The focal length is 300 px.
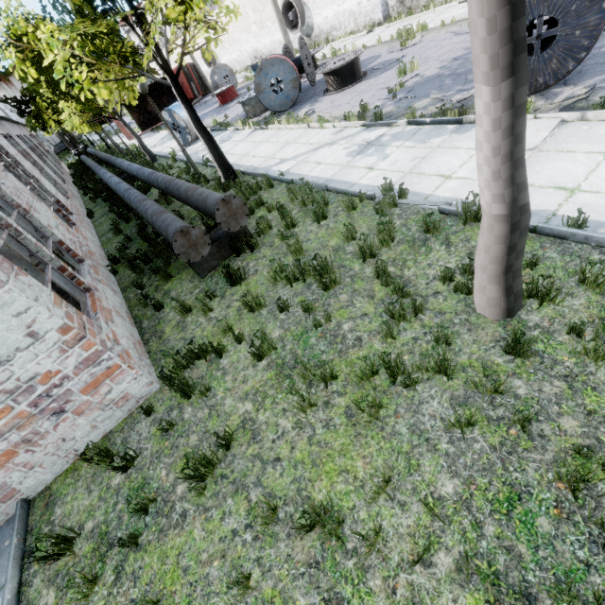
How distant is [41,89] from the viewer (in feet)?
66.8

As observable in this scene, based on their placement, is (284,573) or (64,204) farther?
(64,204)

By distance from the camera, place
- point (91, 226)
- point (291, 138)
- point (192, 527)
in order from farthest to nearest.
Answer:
point (91, 226) > point (291, 138) > point (192, 527)

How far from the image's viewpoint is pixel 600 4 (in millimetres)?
5500

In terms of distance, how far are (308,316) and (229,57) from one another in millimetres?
40742

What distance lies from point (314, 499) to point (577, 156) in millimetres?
6443

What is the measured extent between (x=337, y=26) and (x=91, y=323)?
1064 inches

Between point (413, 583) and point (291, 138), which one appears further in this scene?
point (291, 138)

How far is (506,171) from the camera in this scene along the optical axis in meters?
2.53

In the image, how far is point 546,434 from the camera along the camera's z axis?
8.98 ft

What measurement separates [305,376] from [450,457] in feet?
6.13

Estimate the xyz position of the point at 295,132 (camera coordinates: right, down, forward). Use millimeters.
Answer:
(-272, -6508, 11602)

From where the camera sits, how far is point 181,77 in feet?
98.9

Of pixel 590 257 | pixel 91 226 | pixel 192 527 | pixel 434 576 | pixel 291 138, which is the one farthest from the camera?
pixel 91 226

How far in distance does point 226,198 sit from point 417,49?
493 inches

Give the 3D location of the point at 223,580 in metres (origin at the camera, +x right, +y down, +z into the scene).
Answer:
(-0.77, 2.72, 2.95)

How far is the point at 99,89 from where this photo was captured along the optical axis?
8188 millimetres

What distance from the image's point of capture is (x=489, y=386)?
3.02 metres

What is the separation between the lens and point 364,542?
2.73 m

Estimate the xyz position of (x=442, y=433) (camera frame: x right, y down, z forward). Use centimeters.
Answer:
(142, 132, 306)

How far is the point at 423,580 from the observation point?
7.97ft

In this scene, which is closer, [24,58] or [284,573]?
[284,573]

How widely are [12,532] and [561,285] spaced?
781 cm
